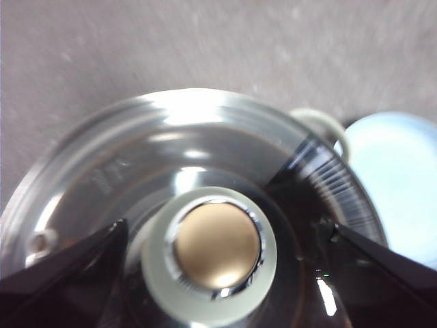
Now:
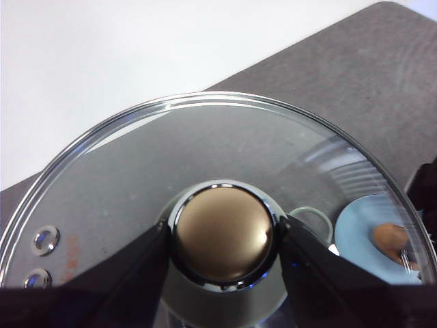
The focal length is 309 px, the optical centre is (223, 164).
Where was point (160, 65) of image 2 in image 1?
out of view
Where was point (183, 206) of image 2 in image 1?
moved
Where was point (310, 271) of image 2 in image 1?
on the gripper
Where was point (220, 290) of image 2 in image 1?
moved
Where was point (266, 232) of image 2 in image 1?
moved
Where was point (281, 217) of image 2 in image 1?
on the gripper
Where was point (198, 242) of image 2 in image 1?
moved
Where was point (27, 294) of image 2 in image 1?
on the gripper
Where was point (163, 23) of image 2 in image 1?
out of view
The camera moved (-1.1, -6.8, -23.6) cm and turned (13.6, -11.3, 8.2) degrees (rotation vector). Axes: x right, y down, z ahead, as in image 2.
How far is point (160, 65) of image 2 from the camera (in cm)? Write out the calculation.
In image 1: out of view, so can't triangulate
Depth by eye ≈ 71.4 cm
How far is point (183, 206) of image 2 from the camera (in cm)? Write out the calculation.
In image 1: it moved, so can't triangulate
Depth by eye ≈ 11.9 cm
